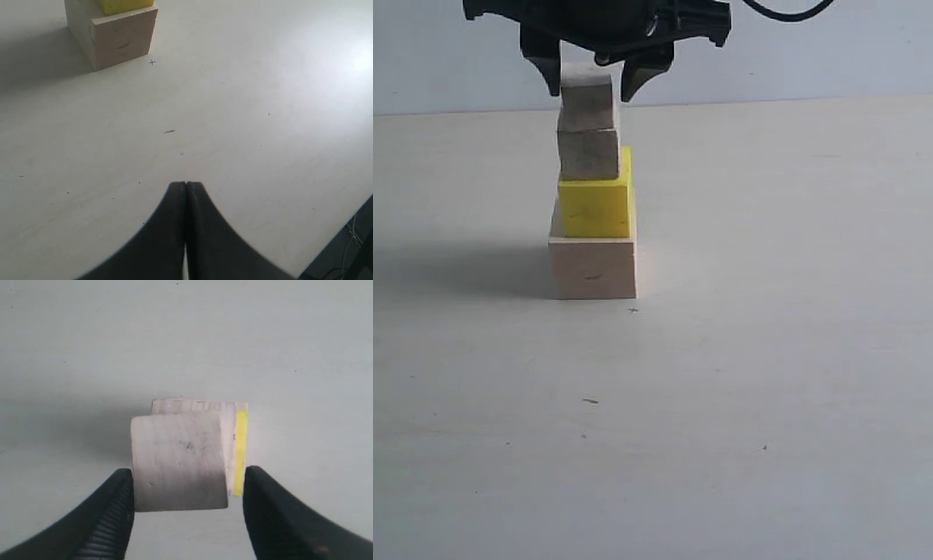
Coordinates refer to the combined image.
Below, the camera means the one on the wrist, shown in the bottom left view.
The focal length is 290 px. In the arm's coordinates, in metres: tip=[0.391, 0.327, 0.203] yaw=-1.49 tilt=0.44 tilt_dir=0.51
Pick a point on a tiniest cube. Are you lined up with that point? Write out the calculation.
Tiniest cube: pixel (178, 461)
Spot straight below the gripper: (189, 489)
Gap right in the image: about -0.004 m
Gap up in the image: about 0.012 m
Image right, in the arm's axes = (cos(yaw), sin(yaw)) = (cos(-1.49), sin(-1.49)) = (0.081, -0.997)
Image up, in the arm's axes = (-sin(yaw), cos(yaw)) = (0.997, 0.081)
Move = gap right * image right + gap up * image up = -0.004 * (0.081, -0.997) + 0.012 * (0.997, 0.081) = (0.012, 0.005) m
Target = tip + move = (0.391, 0.327) + (0.012, 0.005) = (0.403, 0.332) m
Length of the move = sqrt(0.012^2 + 0.005^2) = 0.013 m
Lined up (within 0.02 m)? 0.013 < 0.02, so yes
